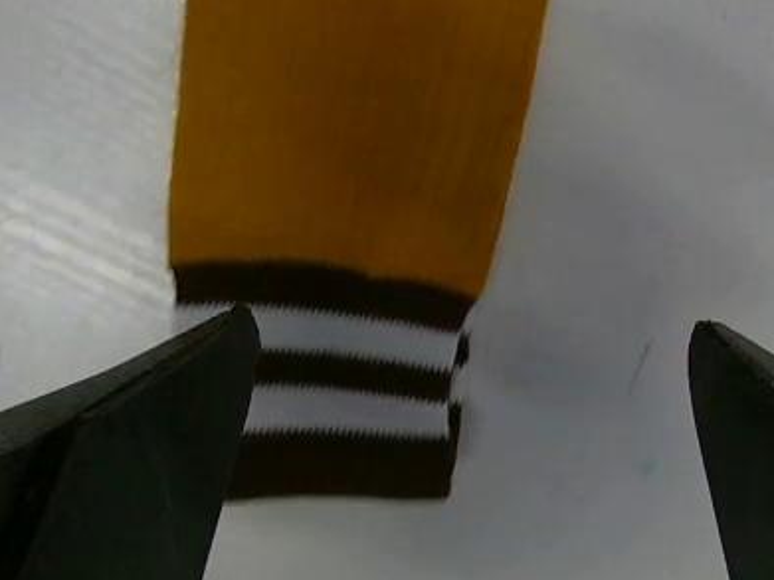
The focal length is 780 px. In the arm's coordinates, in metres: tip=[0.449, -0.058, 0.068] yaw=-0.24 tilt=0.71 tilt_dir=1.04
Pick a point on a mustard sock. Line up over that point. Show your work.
Mustard sock: at (369, 22)
Going straight down, the gripper lands at: (435, 278)
Error right in the image ≈ -0.015 m
Error up in the image ≈ 0.061 m
Image right, in the arm's axes = (cos(yaw), sin(yaw)) = (cos(-0.24), sin(-0.24)) = (0.971, -0.238)
Image up, in the arm's axes = (-sin(yaw), cos(yaw)) = (0.238, 0.971)
Move = error right × image right + error up × image up = -0.015 × (0.971, -0.238) + 0.061 × (0.238, 0.971) = (0.000, 0.063) m
Target = tip + move = (0.449, -0.058) + (0.000, 0.063) = (0.449, 0.005) m
Distance to move = √(0.000² + 0.063²) = 0.063 m
Lined up before the move (within 0.02 m)? 0.063 ≥ 0.02, so no
